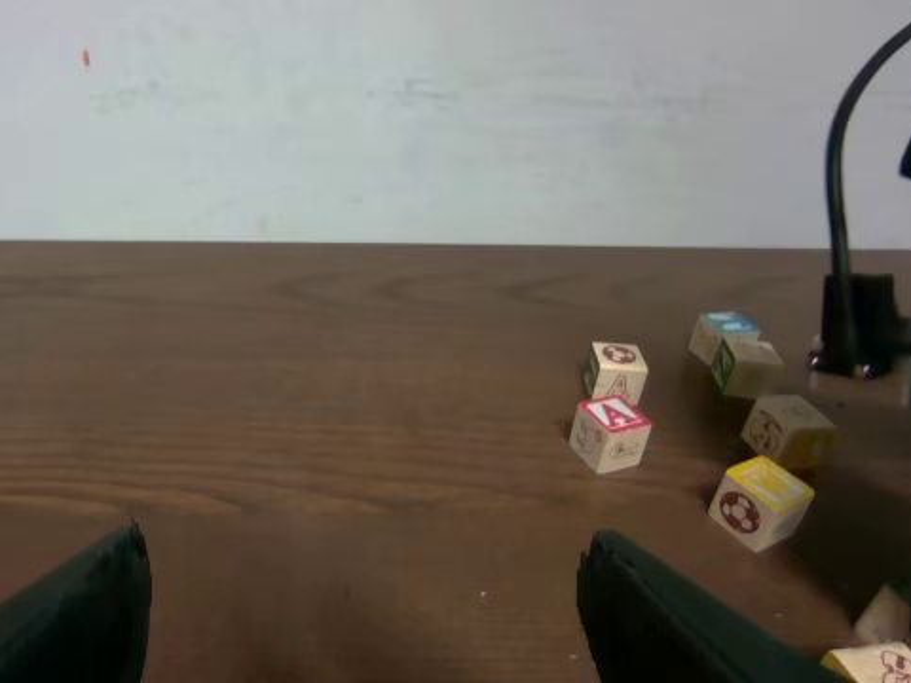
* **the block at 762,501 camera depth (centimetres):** 29.2
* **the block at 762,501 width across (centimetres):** 4.3
